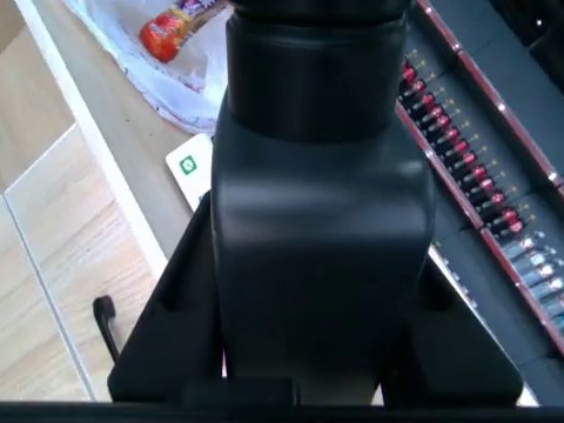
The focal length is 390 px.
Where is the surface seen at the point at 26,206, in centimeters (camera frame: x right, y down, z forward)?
(-28.2, -0.6, 41.3)

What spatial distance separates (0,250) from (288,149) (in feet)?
1.643

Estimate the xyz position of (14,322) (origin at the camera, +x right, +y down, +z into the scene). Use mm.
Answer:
(-310, 129, 434)

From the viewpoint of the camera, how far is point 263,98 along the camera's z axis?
65 millimetres

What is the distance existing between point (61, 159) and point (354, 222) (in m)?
0.403

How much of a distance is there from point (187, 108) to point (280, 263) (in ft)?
1.588

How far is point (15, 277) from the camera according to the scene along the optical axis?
1.403 feet

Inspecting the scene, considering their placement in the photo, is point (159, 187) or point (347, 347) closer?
point (347, 347)

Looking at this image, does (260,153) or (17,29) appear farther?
(17,29)

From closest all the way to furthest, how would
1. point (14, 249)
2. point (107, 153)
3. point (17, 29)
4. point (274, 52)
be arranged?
point (274, 52)
point (107, 153)
point (14, 249)
point (17, 29)

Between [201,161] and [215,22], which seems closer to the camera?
[201,161]

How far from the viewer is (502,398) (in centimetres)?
6.7

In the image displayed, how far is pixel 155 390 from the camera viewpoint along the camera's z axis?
6.5cm

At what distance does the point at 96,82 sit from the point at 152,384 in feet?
1.360

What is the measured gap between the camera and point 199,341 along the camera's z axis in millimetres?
74

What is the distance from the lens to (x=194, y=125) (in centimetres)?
51.9

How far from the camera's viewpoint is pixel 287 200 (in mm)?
62

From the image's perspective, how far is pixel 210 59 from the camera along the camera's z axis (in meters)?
0.680

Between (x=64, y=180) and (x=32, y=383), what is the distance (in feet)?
0.790

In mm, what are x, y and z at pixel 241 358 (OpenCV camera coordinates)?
(-9, 31, 81)

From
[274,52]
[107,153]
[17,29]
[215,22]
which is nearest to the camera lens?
[274,52]

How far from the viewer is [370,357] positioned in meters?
0.082
